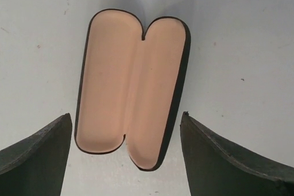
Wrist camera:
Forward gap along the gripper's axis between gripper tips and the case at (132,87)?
roughly 104 millimeters
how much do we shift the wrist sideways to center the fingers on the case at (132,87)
7 millimeters right
